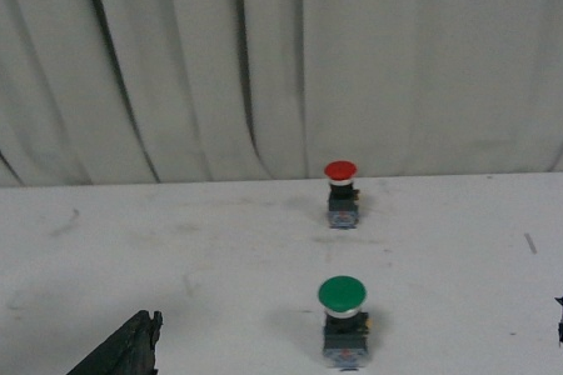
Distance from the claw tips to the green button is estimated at 301 mm.
